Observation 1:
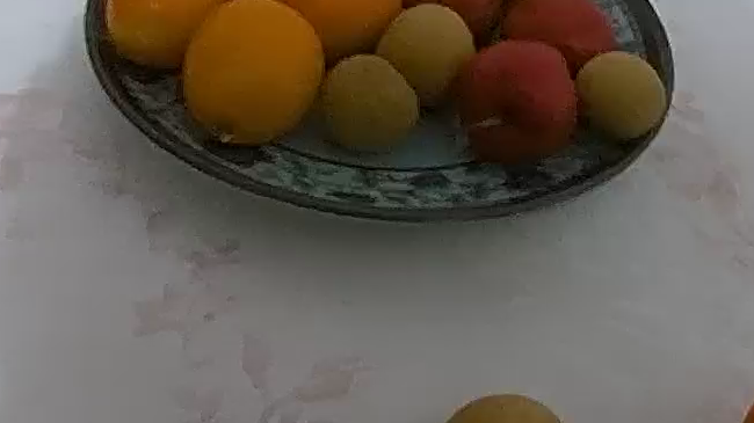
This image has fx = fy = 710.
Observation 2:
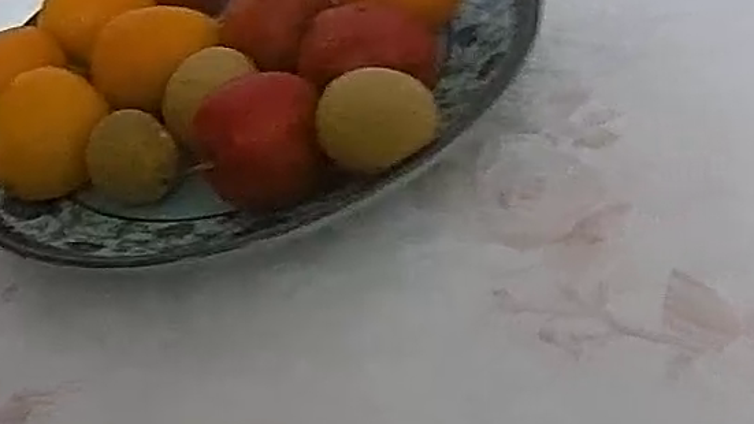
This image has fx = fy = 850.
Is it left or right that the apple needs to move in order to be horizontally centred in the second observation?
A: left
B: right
B
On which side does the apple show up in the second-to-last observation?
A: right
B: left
A
